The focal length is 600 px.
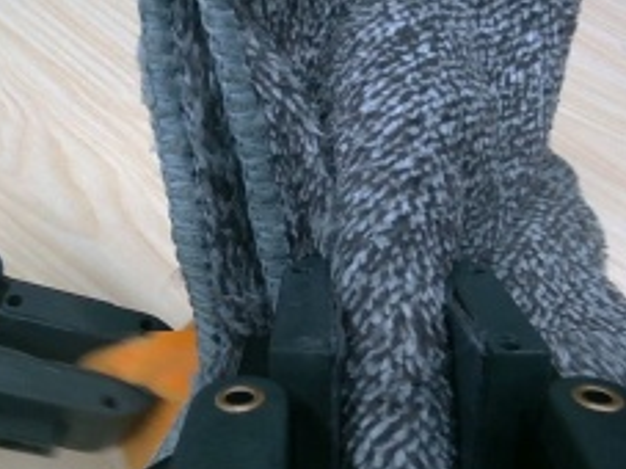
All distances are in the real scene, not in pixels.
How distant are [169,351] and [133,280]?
120mm

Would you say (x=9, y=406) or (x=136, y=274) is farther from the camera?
(x=136, y=274)

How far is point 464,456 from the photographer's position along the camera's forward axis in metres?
0.076

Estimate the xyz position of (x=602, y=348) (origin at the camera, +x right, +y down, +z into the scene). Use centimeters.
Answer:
(5.1, 2.0, 10.4)

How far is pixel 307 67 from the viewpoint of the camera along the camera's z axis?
0.098m

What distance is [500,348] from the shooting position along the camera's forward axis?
0.236 feet

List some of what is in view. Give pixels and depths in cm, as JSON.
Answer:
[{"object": "bunched grey towel", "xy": [392, 111], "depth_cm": 9.3}]

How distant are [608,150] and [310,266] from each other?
0.237m

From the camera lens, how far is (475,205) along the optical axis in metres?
0.099

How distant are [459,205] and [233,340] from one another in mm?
42

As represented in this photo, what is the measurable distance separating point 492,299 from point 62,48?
0.313 metres

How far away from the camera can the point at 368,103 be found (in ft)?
0.310

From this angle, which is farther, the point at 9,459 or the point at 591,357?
the point at 9,459

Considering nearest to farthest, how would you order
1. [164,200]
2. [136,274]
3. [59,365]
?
[59,365]
[136,274]
[164,200]

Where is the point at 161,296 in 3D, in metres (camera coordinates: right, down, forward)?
(-0.060, 0.025, 0.240)

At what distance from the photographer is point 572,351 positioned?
0.100m

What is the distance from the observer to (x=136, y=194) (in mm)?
270

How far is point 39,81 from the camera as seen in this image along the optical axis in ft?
1.032
